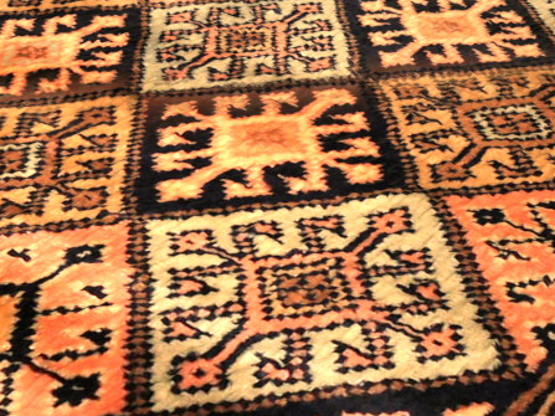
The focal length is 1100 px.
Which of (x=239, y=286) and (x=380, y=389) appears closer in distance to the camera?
(x=380, y=389)

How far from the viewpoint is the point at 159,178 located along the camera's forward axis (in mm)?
2729

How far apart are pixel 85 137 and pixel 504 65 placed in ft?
4.60

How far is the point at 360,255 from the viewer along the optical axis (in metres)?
2.51

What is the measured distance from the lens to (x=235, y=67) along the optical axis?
3.35m

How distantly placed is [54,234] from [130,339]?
426 millimetres

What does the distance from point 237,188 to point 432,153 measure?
22.5 inches

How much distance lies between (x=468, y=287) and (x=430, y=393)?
391 millimetres

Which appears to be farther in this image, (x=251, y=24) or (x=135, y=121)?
(x=251, y=24)

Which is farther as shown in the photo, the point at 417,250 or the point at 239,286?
the point at 417,250

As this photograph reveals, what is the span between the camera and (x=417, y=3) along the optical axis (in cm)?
398

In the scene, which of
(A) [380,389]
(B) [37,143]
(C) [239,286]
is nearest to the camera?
(A) [380,389]

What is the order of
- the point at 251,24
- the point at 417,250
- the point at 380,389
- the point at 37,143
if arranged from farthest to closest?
the point at 251,24
the point at 37,143
the point at 417,250
the point at 380,389

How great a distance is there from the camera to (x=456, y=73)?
11.3 feet

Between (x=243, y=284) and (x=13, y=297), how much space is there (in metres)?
0.49

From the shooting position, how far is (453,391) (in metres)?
2.13

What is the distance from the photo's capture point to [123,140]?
2.89m

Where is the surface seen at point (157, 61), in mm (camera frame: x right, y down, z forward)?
(-369, -449, 3356)

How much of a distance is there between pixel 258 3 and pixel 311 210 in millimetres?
1407

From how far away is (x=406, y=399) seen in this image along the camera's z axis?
6.88 feet

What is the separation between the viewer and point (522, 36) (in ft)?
12.3

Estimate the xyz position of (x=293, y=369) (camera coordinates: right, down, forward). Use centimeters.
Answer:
(3, 31, 213)

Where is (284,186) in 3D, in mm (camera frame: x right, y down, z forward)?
(17, -52, 2745)
